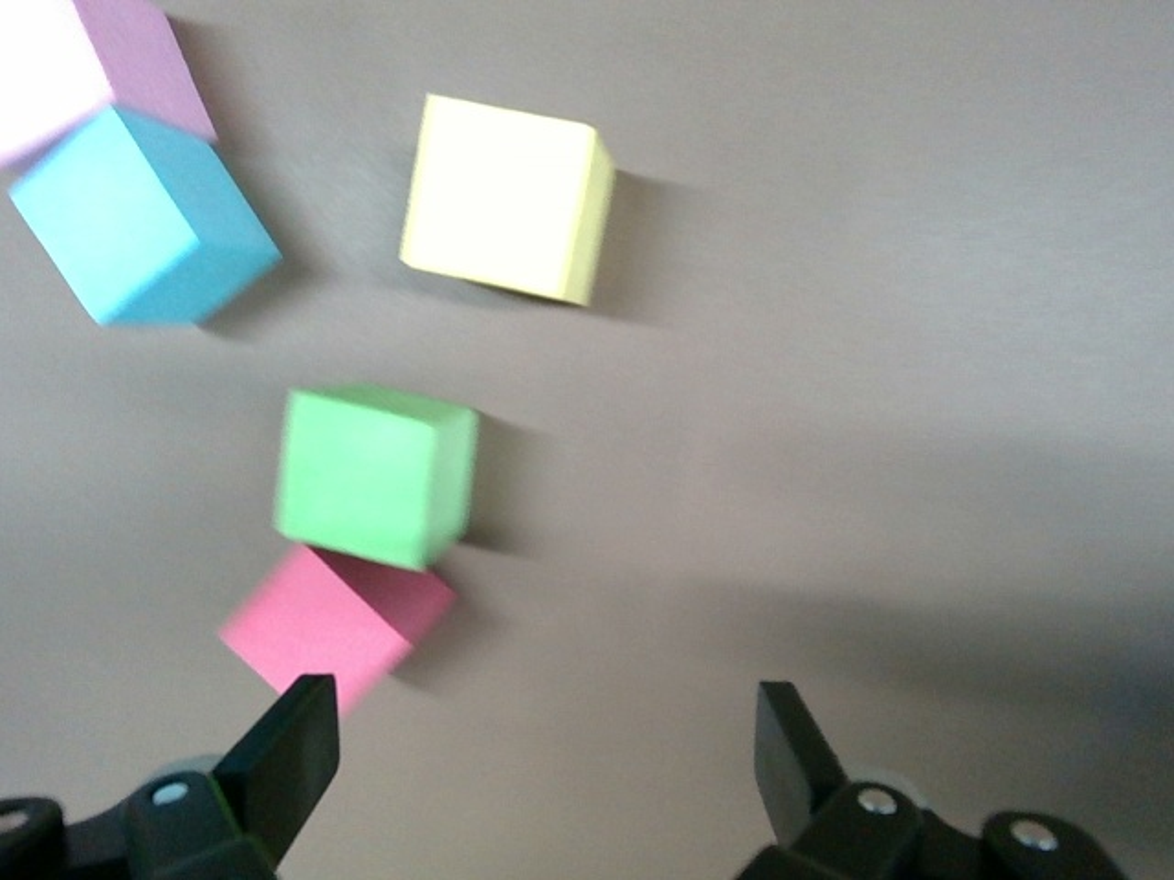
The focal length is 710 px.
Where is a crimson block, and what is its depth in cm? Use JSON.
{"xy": [331, 624], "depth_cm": 29.2}
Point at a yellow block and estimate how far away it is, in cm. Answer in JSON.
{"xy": [505, 198], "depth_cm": 25.0}
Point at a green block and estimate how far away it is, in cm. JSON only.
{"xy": [376, 473], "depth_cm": 27.7}
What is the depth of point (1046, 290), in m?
0.290
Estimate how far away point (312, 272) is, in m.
0.330
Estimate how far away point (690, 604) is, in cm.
33.3
